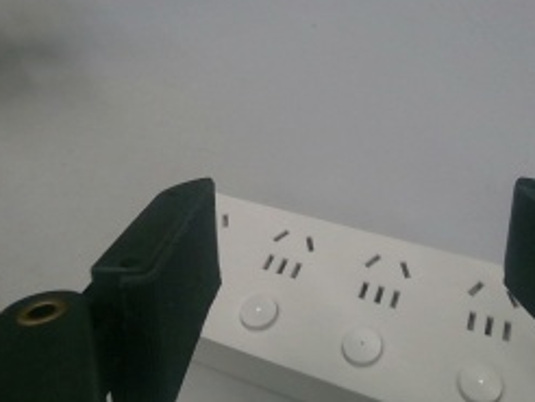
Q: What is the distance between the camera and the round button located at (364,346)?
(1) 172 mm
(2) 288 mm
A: 1
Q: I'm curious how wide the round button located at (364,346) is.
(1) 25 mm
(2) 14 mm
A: 2
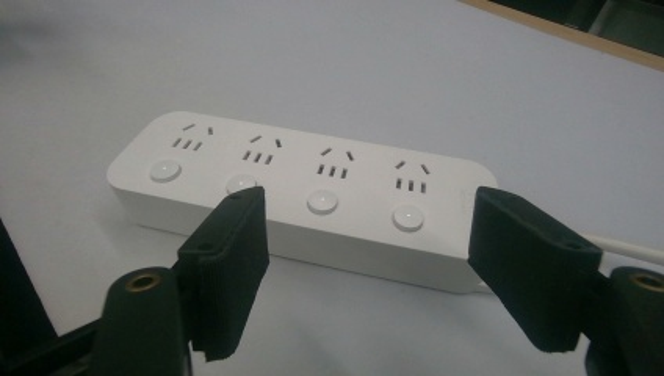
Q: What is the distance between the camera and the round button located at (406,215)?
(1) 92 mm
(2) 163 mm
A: 2
